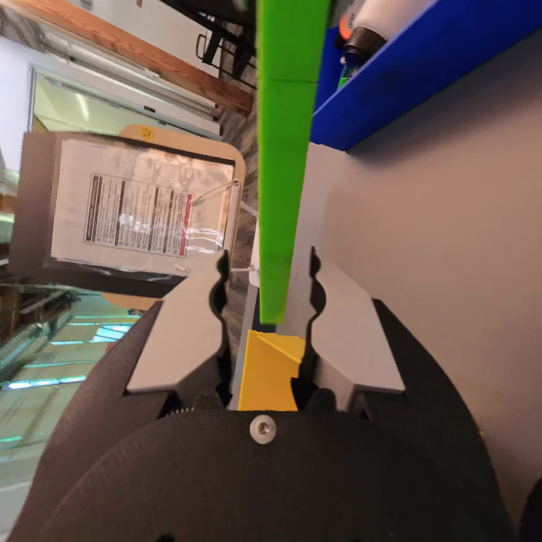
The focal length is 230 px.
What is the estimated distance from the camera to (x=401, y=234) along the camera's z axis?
28.5 cm

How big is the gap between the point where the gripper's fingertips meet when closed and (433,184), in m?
0.229

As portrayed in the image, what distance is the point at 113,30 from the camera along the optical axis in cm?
208.3

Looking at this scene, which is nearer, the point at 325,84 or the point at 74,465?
the point at 74,465

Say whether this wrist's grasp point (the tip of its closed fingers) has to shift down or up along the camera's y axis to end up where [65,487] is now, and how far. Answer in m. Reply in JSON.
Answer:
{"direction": "down", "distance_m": 0.057}

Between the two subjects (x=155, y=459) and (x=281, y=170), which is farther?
(x=281, y=170)

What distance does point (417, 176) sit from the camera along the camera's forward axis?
0.275m

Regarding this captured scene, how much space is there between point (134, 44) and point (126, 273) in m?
2.963

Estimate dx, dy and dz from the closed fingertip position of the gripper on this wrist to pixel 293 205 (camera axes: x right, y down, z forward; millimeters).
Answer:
(11, -16, -47)

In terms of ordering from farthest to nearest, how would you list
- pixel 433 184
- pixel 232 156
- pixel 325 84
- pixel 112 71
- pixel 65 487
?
pixel 112 71
pixel 232 156
pixel 325 84
pixel 433 184
pixel 65 487

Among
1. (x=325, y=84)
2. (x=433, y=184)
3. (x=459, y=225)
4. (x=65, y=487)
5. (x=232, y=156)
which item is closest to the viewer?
(x=65, y=487)

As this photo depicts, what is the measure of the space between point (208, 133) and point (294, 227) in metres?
4.504

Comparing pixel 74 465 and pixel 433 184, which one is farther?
pixel 433 184

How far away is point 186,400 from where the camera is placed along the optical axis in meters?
0.065

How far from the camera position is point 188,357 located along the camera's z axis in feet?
0.230

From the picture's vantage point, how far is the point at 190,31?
3.928 meters

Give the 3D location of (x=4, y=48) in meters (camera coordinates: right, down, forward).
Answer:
(-3.093, -2.585, 2.641)

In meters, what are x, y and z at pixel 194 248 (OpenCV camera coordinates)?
(-0.147, -0.043, 0.438)

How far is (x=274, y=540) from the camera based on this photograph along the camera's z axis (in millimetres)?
37

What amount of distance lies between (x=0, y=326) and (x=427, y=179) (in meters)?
6.406

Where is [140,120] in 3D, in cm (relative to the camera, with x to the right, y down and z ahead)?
(-204.7, -236.1, 356.5)

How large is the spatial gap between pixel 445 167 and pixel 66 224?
577 millimetres

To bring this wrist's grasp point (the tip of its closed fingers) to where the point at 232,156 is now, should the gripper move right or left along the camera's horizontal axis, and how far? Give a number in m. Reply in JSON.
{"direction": "left", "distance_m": 0.073}

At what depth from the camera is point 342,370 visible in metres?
0.066

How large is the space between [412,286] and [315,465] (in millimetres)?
273

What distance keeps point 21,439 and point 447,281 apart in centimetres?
490.9

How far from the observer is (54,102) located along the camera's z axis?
3.298 m
